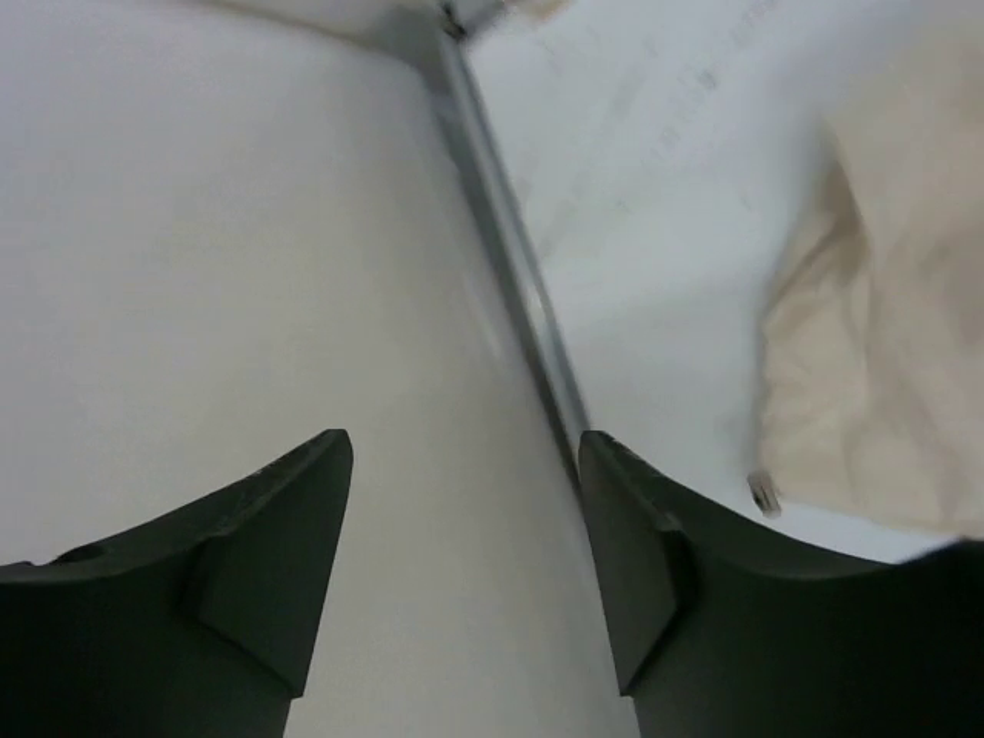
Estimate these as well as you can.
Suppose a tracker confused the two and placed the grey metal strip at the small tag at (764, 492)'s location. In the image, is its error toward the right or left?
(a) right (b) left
(a) right
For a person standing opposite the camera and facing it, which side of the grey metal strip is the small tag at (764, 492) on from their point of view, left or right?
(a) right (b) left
(b) left
